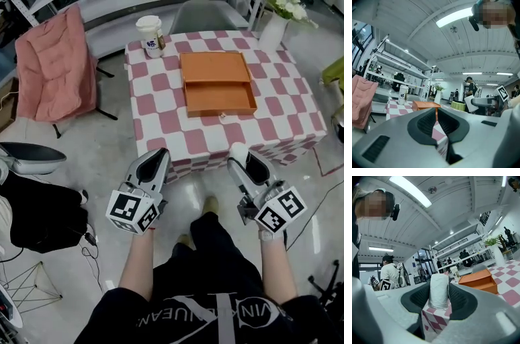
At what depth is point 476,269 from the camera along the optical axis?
71.1 centimetres

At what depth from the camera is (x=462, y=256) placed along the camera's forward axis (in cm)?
225.2

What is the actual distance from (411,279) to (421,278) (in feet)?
4.263

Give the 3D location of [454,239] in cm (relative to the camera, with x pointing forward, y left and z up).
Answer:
(177.9, -72.4, 79.7)

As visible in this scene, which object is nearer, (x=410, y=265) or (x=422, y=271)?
(x=410, y=265)

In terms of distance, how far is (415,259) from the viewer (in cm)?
514.5

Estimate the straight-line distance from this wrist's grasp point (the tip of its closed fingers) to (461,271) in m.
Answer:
1.741

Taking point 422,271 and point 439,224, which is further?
point 422,271

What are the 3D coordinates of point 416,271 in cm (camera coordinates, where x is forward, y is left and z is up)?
(467.1, 191.8, -107.9)

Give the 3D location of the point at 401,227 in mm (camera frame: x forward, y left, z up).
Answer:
(1465, 1353, 1239)

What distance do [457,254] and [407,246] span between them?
247.96 inches

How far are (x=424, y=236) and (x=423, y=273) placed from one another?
382.0 cm

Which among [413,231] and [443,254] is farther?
[413,231]

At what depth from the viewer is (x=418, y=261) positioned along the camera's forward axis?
5.381 metres

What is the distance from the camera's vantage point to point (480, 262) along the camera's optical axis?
2.899 meters

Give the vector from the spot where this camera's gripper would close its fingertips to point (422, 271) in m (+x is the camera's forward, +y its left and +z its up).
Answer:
(5.120, 1.439, -1.136)

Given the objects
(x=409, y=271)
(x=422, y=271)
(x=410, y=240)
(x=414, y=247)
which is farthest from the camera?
(x=422, y=271)

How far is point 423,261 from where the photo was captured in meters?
5.817

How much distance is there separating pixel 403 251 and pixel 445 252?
2.954m

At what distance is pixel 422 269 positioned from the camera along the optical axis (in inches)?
205.56

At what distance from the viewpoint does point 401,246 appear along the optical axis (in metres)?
2.268

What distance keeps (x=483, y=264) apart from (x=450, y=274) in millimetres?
1160

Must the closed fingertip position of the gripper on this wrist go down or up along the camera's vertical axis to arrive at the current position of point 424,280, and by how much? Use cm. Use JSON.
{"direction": "down", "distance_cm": 202.2}

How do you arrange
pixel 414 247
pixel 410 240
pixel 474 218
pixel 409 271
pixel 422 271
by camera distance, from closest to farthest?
pixel 474 218 < pixel 410 240 < pixel 414 247 < pixel 409 271 < pixel 422 271

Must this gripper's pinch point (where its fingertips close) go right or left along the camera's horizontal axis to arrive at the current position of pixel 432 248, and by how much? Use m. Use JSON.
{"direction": "left", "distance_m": 0.149}

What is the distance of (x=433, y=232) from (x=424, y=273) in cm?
423.8

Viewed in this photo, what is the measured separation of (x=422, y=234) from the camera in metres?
2.305
